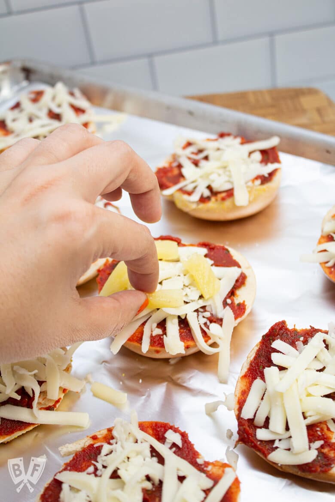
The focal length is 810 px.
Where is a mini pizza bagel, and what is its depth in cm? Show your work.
Position in the image: (186, 300)
Edge pixels: (115, 337), (254, 273)
Apparent span = √((254 − 115)² + (337 − 273)²) = 153 px
True span ≈ 6.7 cm
Depth = focal length × true span ÷ apparent span = 810 × 6.7 ÷ 153 = 35.5 cm
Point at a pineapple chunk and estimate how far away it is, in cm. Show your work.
Position in the image: (202, 275)
Edge pixels: (190, 256), (214, 294)
Apparent span = √((214 − 190)² + (294 − 256)²) = 45 px
True span ≈ 2.0 cm
Depth = focal length × true span ÷ apparent span = 810 × 2.0 ÷ 45 = 36.0 cm
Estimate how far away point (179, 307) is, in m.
0.35
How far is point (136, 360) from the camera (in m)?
0.37
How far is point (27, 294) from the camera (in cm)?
26.1
